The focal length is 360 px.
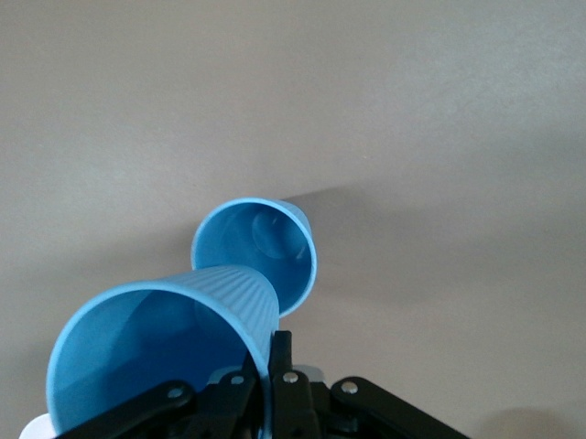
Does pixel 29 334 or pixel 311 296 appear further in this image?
pixel 29 334

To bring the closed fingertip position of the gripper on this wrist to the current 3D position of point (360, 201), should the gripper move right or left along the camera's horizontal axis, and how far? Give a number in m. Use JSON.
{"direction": "right", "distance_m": 0.070}

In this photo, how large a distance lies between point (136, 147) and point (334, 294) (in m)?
0.240

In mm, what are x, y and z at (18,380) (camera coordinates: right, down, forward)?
(-330, 190, 419)

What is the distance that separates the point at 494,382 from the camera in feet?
1.099

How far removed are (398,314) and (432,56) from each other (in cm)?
23.2

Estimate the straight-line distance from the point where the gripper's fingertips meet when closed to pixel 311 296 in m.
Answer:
0.186

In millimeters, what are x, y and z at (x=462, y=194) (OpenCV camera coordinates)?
(147, -23, 310)

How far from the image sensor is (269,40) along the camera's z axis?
0.309m

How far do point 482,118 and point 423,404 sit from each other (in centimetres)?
27.6

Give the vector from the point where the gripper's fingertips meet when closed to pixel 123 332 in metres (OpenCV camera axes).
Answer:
(-0.071, -0.007, 0.003)

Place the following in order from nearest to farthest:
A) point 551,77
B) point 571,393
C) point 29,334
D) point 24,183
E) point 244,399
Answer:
point 244,399, point 551,77, point 571,393, point 24,183, point 29,334

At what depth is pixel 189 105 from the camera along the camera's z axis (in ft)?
1.083

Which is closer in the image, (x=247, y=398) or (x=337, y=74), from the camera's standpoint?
(x=247, y=398)

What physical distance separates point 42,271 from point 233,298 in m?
0.353

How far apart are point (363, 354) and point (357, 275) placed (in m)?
0.082

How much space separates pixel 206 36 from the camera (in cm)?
31.6

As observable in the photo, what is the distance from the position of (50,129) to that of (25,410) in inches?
13.37

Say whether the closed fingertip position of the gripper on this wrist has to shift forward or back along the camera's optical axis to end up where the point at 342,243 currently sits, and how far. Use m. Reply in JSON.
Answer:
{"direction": "forward", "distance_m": 0.170}

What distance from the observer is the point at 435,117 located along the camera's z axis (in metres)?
0.302

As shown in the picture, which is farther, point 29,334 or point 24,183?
point 29,334

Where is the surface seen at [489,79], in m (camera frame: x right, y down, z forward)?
(0.161, -0.118, 0.291)

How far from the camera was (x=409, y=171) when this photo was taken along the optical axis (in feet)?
1.028

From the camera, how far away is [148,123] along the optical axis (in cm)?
33.9

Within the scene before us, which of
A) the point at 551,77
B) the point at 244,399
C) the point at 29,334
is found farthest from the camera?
the point at 29,334

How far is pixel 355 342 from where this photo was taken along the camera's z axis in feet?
1.147

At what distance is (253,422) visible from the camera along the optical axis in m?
0.118
